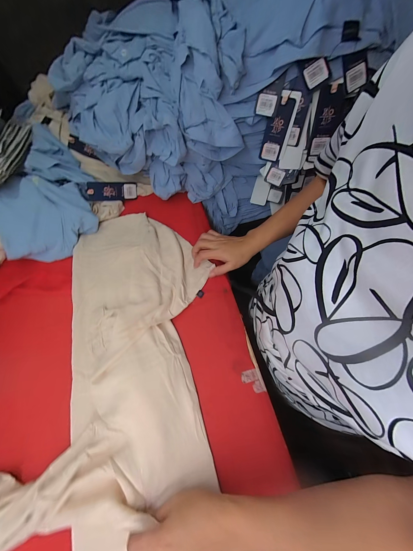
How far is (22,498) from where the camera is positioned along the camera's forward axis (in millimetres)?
295

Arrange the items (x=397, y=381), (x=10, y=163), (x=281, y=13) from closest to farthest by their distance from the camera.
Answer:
1. (x=397, y=381)
2. (x=281, y=13)
3. (x=10, y=163)

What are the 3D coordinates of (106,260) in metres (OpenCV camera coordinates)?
(-0.224, -0.033, 0.485)

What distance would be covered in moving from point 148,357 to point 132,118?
1.494 feet

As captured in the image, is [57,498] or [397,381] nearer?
[397,381]

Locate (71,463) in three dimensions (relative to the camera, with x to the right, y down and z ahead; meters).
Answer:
(-0.192, 0.267, 0.308)

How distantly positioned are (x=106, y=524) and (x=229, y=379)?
24.7cm

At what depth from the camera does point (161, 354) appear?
38.2cm

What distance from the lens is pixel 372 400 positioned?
0.603ft

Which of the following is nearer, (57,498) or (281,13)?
(57,498)

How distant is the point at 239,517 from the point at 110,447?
195 millimetres

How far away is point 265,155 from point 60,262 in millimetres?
524

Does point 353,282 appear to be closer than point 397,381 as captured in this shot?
No

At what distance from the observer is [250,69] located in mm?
386

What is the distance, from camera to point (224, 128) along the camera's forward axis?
0.433m

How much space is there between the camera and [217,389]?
38.4 cm

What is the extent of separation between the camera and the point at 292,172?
0.499 meters

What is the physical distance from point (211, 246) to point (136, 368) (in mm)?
272

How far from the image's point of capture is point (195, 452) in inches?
13.07

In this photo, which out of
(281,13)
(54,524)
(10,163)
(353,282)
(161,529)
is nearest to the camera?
(353,282)

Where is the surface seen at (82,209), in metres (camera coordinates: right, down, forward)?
(-0.287, -0.153, 0.499)

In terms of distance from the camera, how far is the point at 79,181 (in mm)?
512

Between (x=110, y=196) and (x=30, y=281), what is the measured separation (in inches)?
10.41
